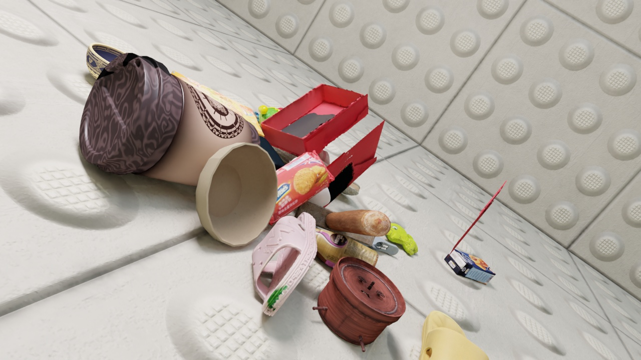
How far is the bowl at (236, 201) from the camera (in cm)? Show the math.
Opposite edges: (236, 142), (236, 246)
Actual size across the view ≈ 15.3 cm
Size in the image = 246 - 142 = 104 px
Focal length ≈ 460 px
Depth = focal length × actual size / size in the image = 460 × 15.3 / 104 = 67.7 cm
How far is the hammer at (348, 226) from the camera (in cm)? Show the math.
Opposite edges: (304, 202), (386, 234)
Actual size across the view ≈ 14.2 cm
Size in the image = √((386 - 304)² + (234 - 202)²) = 88 px
Depth = focal length × actual size / size in the image = 460 × 14.2 / 88 = 74.2 cm
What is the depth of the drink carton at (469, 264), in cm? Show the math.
Opposite edges: (445, 257), (494, 276)
Actual size across the view ≈ 13.5 cm
Size in the image = √((494 - 445)² + (276 - 257)²) = 53 px
Depth = focal length × actual size / size in the image = 460 × 13.5 / 53 = 117.2 cm
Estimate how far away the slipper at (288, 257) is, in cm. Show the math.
Opposite edges: (312, 217), (255, 292)
Actual size across the view ≈ 13.5 cm
Size in the image = √((312 - 255)² + (292 - 217)²) = 94 px
Depth = focal length × actual size / size in the image = 460 × 13.5 / 94 = 66.1 cm
